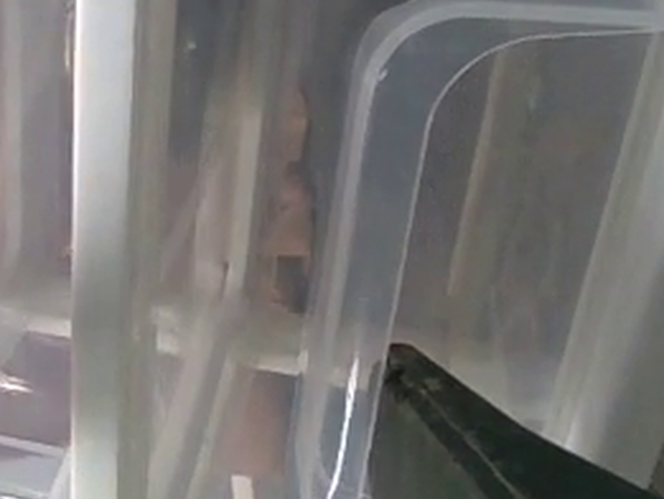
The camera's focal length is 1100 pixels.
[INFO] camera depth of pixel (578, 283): 13.8 centimeters
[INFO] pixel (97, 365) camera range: 12.2 centimeters
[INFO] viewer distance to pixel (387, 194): 13.5 centimeters
